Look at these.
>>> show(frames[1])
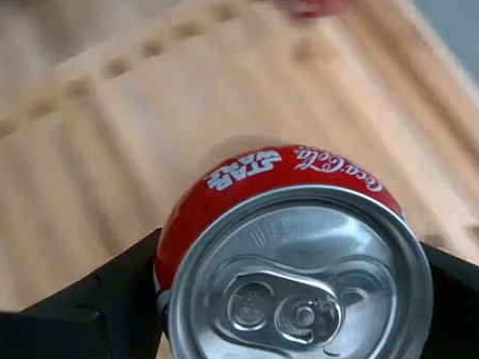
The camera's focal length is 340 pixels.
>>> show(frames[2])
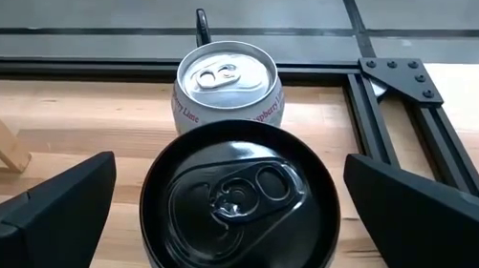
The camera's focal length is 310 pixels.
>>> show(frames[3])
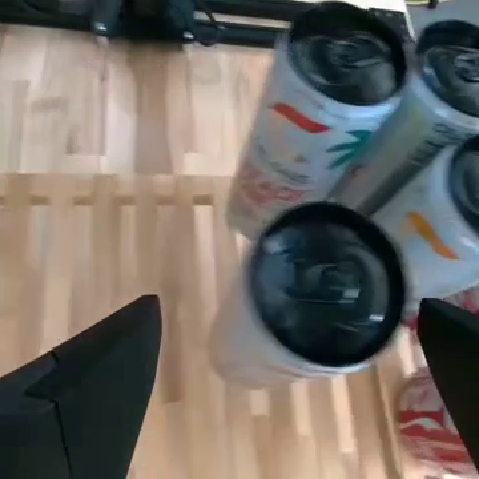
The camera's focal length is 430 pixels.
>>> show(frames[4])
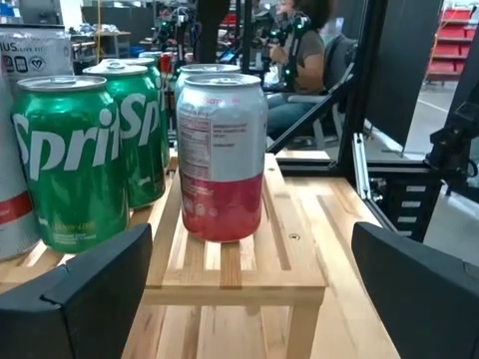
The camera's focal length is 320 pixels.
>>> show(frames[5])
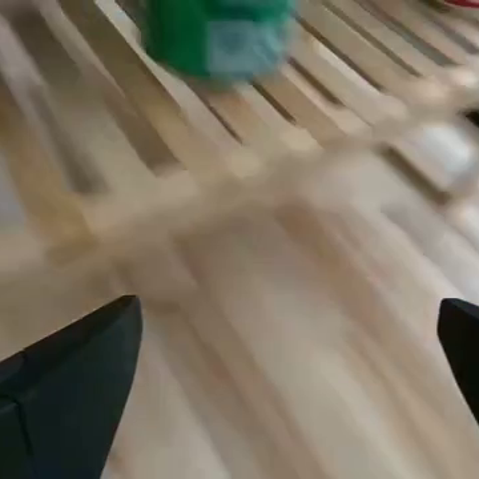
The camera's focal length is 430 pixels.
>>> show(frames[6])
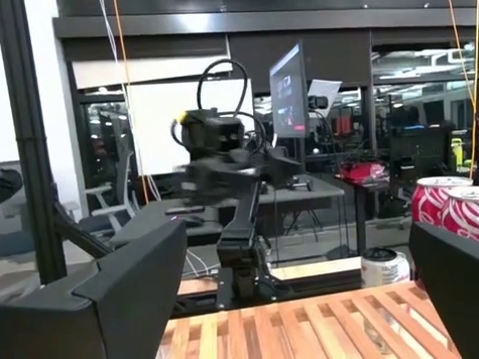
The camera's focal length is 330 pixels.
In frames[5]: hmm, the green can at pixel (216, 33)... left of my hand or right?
left
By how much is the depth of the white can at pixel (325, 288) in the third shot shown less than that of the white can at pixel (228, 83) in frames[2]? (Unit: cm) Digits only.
4.3
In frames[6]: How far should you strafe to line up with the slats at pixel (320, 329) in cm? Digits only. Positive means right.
3.2
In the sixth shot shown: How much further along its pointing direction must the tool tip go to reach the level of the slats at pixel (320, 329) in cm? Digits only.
14.9
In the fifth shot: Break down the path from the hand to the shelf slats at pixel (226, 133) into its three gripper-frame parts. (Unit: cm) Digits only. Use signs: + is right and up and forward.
[-2.4, 3.5, 8.1]
